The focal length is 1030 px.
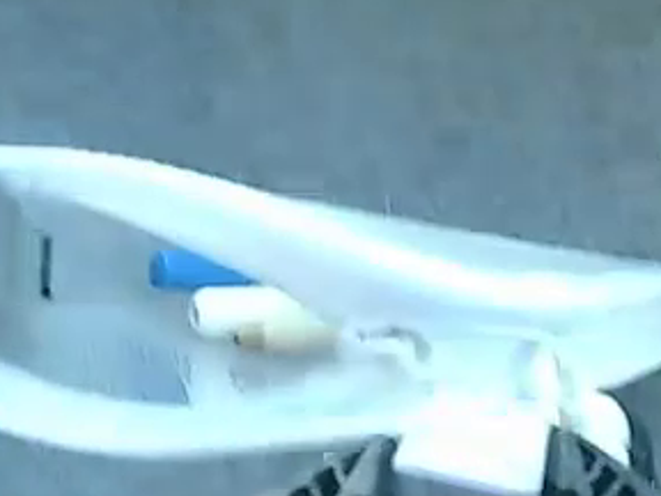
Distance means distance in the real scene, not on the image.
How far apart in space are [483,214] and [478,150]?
1.12 inches

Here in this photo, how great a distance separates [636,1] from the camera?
15.29 inches

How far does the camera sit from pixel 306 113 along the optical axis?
1.387ft

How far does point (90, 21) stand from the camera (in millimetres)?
497

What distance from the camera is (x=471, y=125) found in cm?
39.0

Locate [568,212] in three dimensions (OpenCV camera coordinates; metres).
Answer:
(0.082, -0.013, 0.355)

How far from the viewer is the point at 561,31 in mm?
395

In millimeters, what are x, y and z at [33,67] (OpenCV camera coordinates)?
(-131, -80, 495)

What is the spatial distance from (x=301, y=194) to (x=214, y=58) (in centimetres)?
8.8

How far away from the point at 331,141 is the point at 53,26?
0.167 metres

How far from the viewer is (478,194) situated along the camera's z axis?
373mm

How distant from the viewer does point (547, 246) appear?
0.351 metres

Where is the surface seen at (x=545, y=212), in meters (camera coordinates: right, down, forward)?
(0.075, -0.013, 0.358)

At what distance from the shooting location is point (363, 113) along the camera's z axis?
0.412m

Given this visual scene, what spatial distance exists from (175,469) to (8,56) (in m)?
0.234

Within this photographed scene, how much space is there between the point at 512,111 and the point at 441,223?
0.053 m

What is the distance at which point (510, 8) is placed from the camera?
1.346ft
